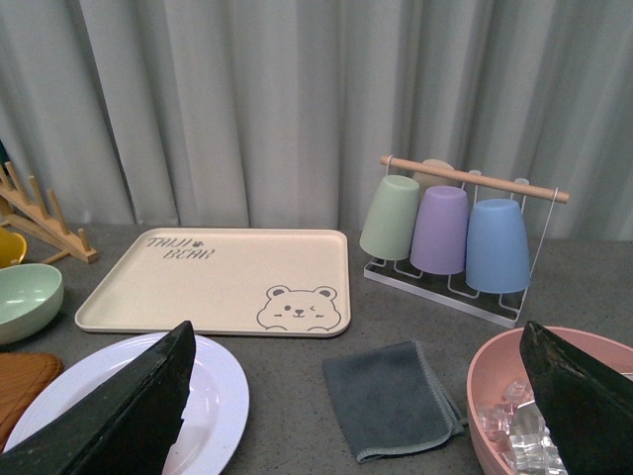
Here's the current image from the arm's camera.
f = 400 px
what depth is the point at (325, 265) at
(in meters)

approximately 0.674 meters

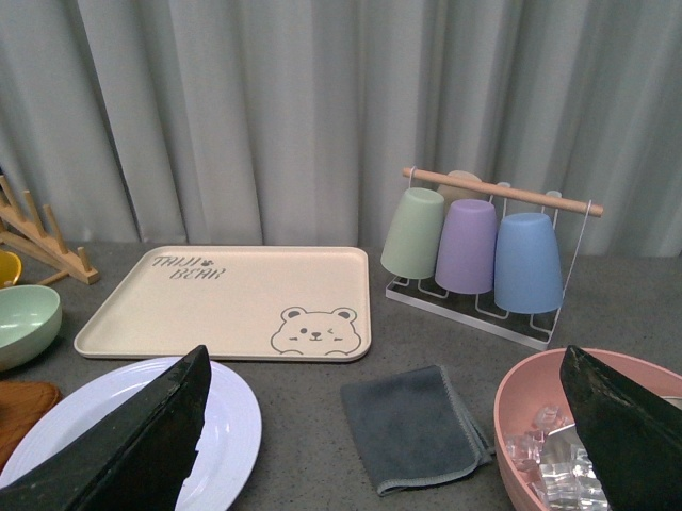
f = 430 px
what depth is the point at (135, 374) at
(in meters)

approximately 0.463 meters

